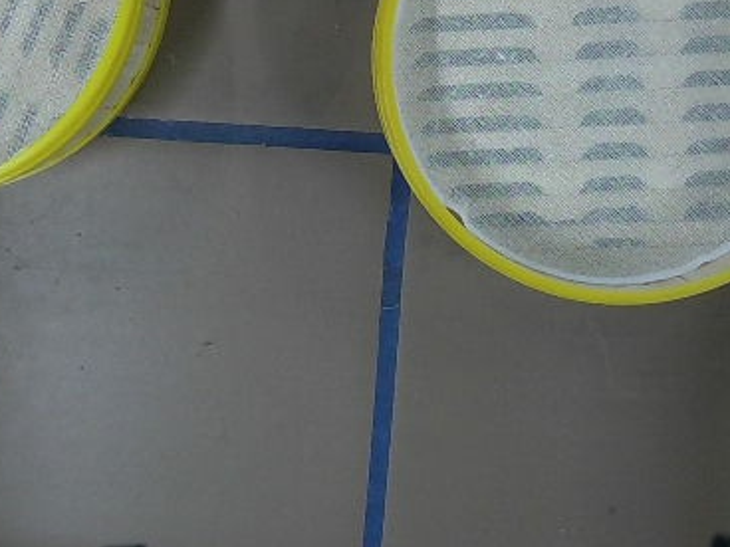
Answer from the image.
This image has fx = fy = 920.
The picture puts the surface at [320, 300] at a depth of 47.6 cm.
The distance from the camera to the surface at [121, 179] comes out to 46.2 cm.
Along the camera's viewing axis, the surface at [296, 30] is 44.7 cm out.
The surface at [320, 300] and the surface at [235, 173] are 7.8 cm apart.
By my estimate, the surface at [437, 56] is 41.7 cm from the camera.
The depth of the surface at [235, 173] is 46.2 cm.
